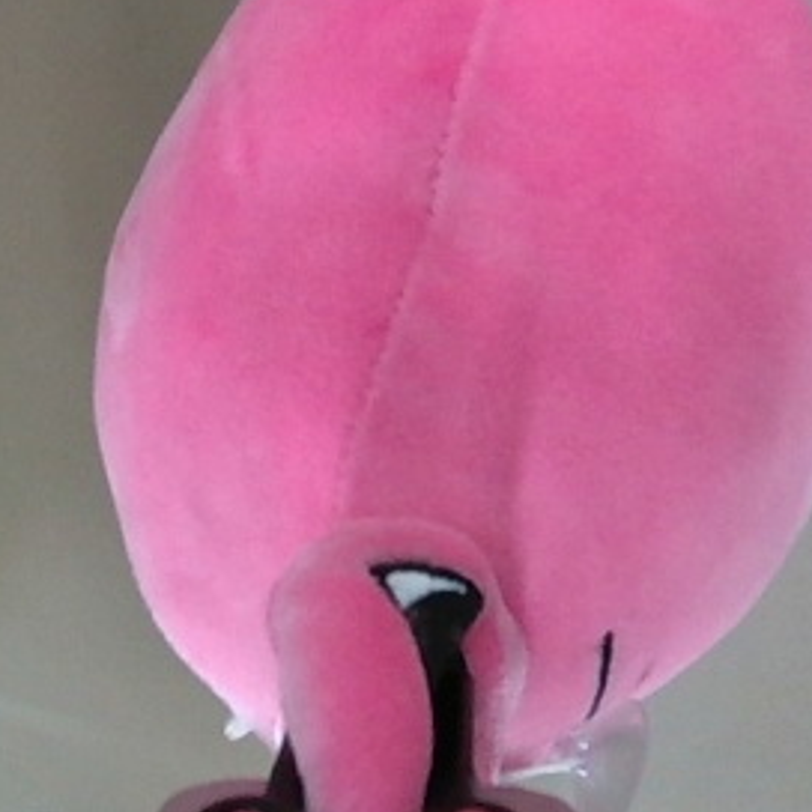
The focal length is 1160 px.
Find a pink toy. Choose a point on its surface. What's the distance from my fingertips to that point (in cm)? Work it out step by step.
Where the fingertips would meet: at (387, 790), depth ~ 16.4 cm
Pink toy: at (488, 297), depth ~ 15.4 cm
Forward = object depth - fingertip depth = 15.4 - 16.4 = -1.0 cm
Right of the fingertips ~ 1.4 cm
Down from the fingertips ~ -7.0 cm
Total distance = sqrt(forward**2 + right**2 + down**2) = sqrt((-1.0)**2 + 1.4**2 + (-7.0)**2) = 7.2 cm
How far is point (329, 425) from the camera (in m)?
0.151
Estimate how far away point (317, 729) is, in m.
0.117
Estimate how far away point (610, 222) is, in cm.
16.1
